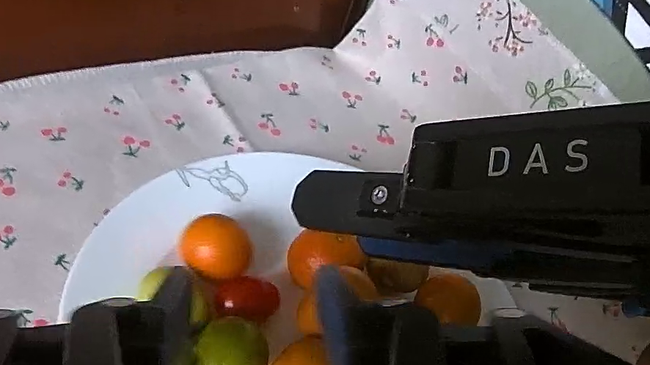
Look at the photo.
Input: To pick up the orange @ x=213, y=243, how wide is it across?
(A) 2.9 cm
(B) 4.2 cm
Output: (A)
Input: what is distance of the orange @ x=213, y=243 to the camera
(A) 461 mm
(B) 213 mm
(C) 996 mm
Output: (B)
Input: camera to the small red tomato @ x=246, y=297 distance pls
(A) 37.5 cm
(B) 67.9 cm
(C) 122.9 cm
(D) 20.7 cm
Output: (D)
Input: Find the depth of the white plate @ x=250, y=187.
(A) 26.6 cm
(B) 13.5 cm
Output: (A)
